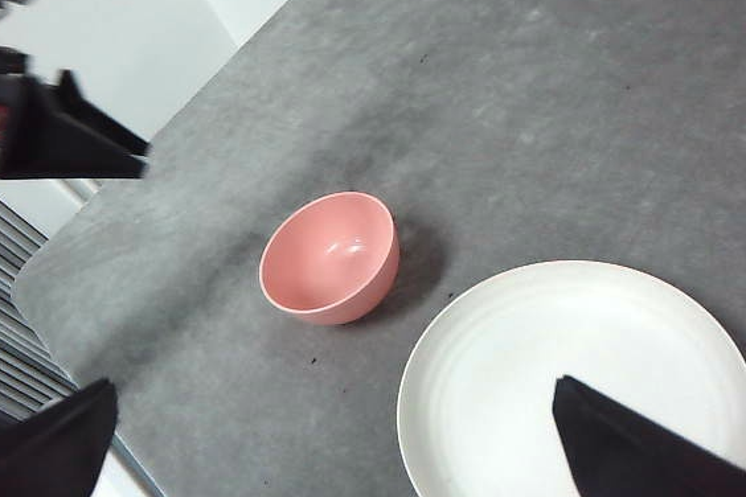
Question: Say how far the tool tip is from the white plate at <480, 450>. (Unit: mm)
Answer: approximately 285 mm

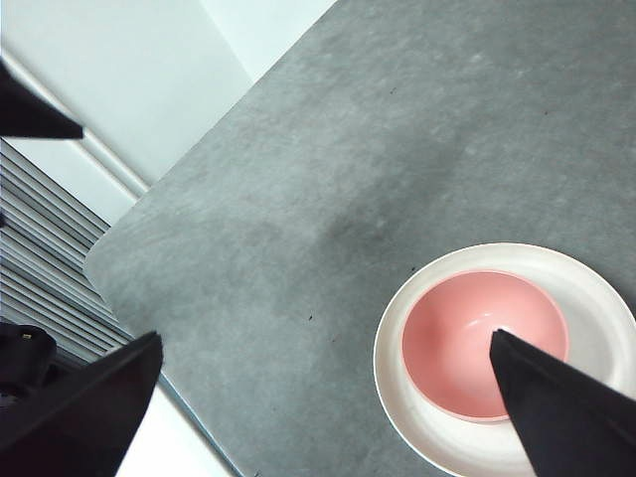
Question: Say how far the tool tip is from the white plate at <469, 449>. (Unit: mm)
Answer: approximately 276 mm

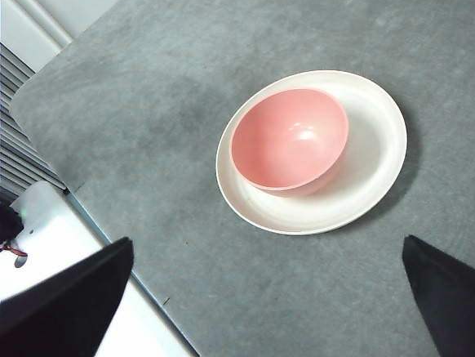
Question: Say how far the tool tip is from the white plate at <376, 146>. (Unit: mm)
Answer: approximately 278 mm

